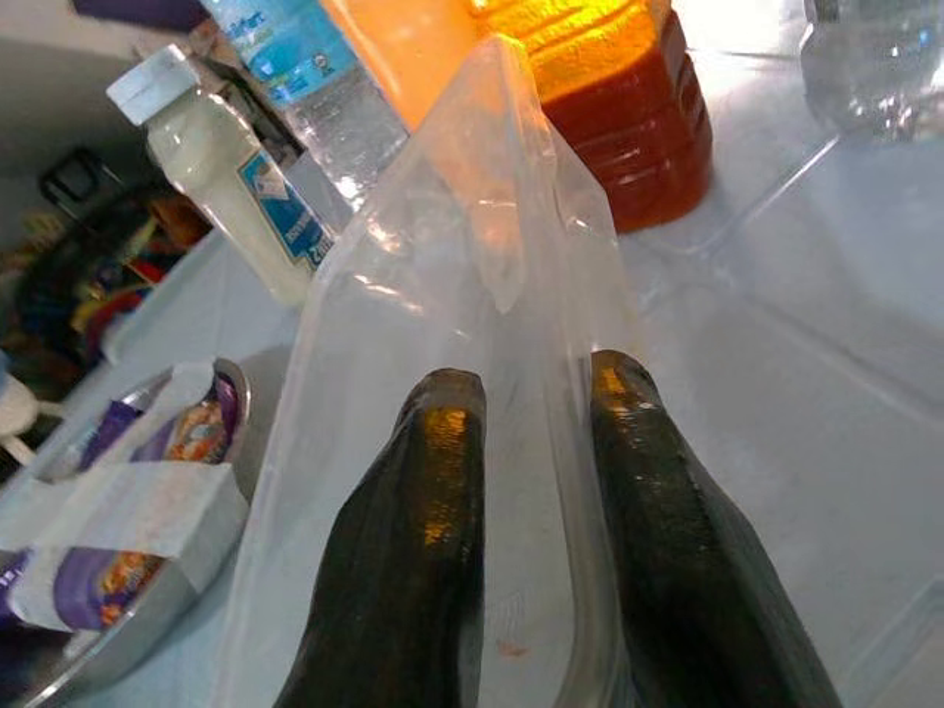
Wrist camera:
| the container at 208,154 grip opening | 0.042 m. |
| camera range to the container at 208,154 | 0.282 m. |
